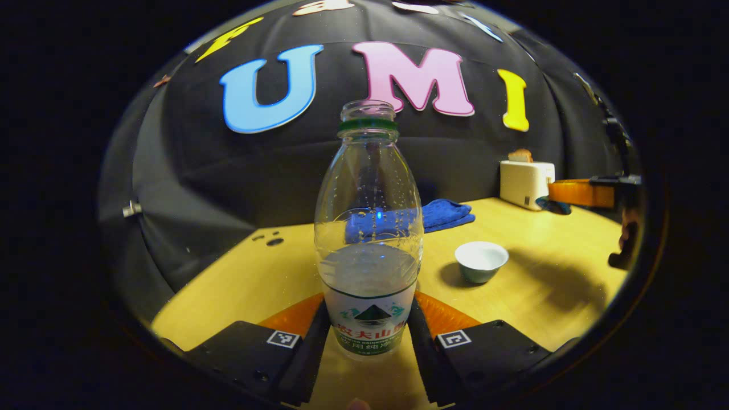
> how far away is the pale wood-grain table at (239, 285) from the camera in this shot
Give it in centimeters.
It's roughly 27.1 cm from the lens.
> Depth estimate for pixel (417, 126), please. Give it in centimeters.
Approximately 44.9 cm.
> Tell me the distance from the camera to the teacup at (481, 261). Give it in centimeters.
Estimated at 22.8 cm.
> Let me know the depth of pixel (322, 318). Give it in centimeters.
Roughly 9.5 cm.
> For this image, determine the depth of pixel (375, 79). Give it in centimeters.
Somewhere near 37.6 cm.
> I need to know which is nearer the camera, pixel (365, 327) or pixel (486, 209).
Should be pixel (365, 327).
> What distance separates pixel (450, 226) from the camera? Give it in centimeters.
About 43.2 cm from the camera.
